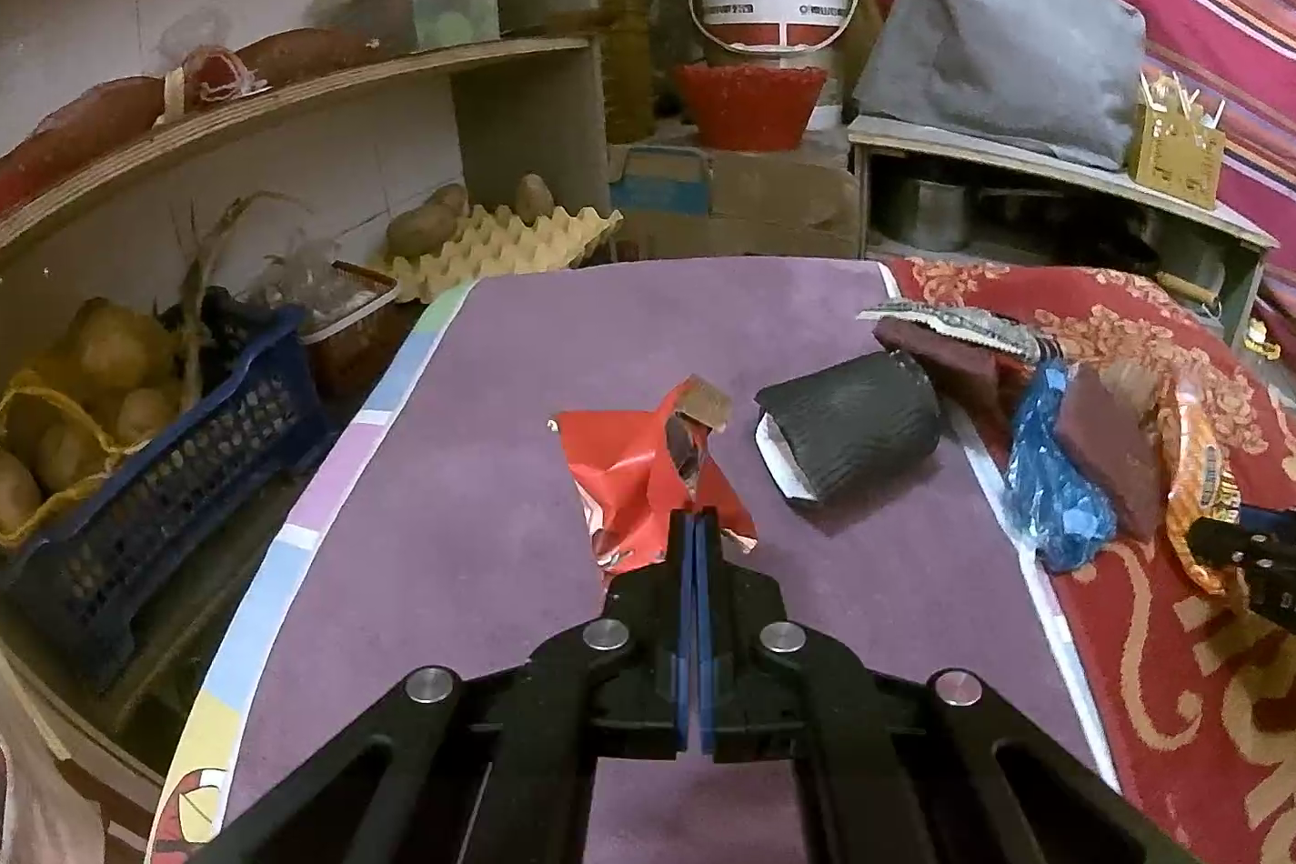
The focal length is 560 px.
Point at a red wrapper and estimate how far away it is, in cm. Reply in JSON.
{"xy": [638, 467], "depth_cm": 14.8}
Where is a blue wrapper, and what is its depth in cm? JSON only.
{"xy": [1063, 513], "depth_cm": 18.9}
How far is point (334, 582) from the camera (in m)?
0.209
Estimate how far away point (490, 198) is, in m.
0.829
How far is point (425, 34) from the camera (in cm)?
46.2
